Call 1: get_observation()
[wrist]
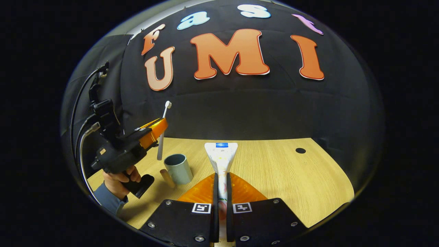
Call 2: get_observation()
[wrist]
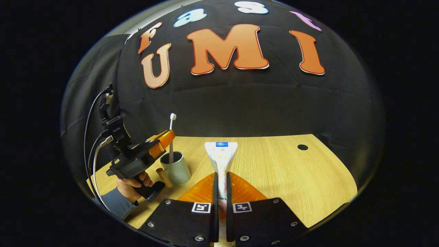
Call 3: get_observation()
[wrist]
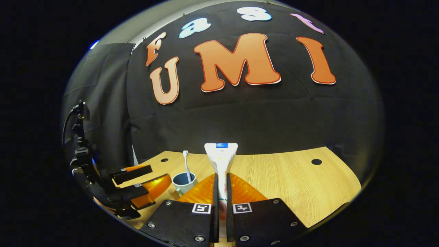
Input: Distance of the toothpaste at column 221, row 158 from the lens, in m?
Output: It's 0.147 metres away.
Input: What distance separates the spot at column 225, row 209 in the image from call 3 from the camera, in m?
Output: Close to 0.072 metres.
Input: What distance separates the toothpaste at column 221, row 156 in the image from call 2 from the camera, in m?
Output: Depth: 0.147 metres.
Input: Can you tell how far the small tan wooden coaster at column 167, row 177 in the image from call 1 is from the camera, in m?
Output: 0.254 metres from the camera.
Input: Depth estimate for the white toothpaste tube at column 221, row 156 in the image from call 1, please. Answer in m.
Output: Estimated at 0.149 metres.
